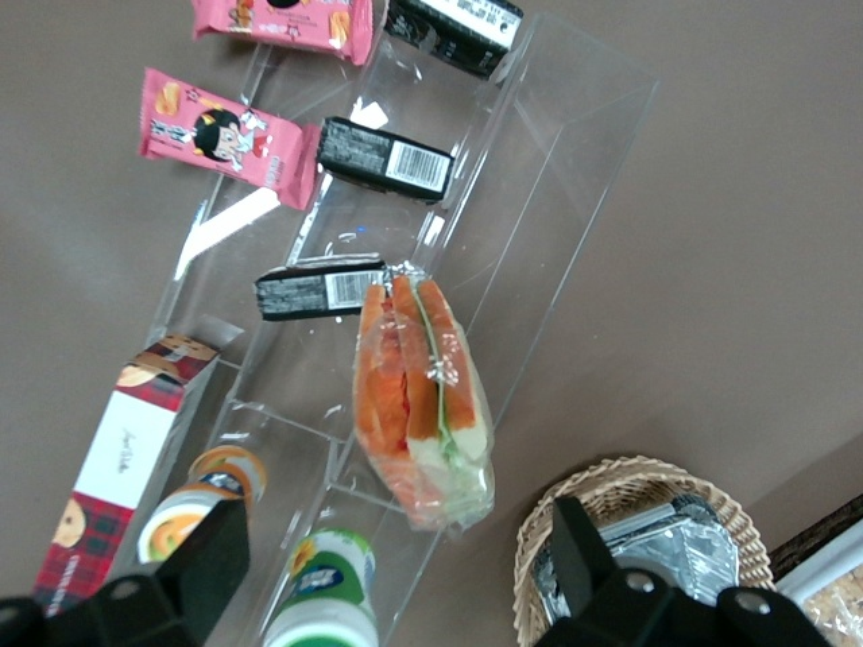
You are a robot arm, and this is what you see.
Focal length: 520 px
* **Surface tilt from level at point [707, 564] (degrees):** 11°
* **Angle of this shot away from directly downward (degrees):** 12°
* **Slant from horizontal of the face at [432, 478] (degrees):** 42°
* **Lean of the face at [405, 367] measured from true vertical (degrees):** 24°
